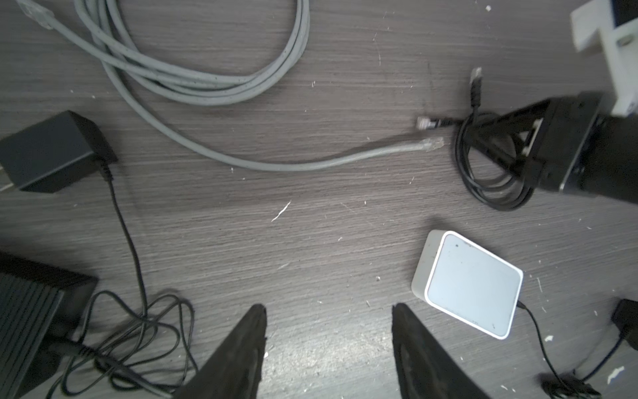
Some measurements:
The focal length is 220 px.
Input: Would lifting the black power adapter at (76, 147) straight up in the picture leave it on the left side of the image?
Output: Yes.
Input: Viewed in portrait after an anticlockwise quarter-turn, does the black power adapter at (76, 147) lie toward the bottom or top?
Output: Bottom.
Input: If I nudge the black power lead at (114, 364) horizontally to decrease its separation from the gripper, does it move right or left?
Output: Right.
